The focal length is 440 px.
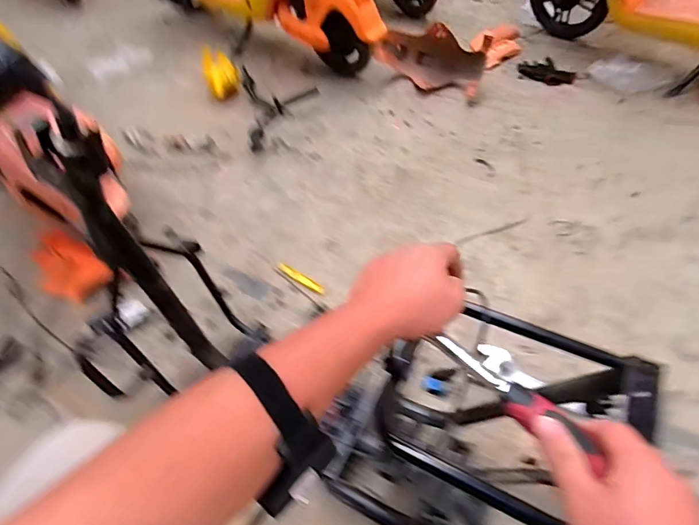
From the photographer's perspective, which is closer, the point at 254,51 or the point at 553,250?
the point at 553,250

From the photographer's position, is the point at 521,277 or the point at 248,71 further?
the point at 248,71

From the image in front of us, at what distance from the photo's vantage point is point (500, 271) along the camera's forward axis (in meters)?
1.126

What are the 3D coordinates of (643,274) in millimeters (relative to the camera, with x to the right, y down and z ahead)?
(721, 30, 1074)

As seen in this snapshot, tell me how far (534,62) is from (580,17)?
31.4 centimetres

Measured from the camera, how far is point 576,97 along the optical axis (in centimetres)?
170.0

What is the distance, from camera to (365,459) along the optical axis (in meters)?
0.765

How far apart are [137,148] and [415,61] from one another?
1181mm

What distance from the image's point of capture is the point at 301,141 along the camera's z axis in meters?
1.560

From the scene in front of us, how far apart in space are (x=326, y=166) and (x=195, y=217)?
46.4 cm

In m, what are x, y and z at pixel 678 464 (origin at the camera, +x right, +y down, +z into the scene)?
(0.612, 0.377, 0.816)

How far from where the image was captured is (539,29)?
2.098 meters

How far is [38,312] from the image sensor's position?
1.050 metres

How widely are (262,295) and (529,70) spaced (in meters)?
1.484

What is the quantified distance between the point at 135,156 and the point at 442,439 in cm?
140.9

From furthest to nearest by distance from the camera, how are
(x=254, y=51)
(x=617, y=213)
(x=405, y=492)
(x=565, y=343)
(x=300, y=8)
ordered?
(x=254, y=51) > (x=300, y=8) > (x=617, y=213) > (x=405, y=492) > (x=565, y=343)

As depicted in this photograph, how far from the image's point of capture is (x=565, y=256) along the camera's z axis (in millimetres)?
1160

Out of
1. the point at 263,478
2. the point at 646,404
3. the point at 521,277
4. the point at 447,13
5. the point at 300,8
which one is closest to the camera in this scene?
the point at 263,478

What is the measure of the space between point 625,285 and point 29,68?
1.479 meters

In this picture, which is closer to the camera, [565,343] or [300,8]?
[565,343]

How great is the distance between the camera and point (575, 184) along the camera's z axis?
4.356 feet

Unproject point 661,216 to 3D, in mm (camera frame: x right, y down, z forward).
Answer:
(873, -128, 1228)

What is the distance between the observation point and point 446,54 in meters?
1.764
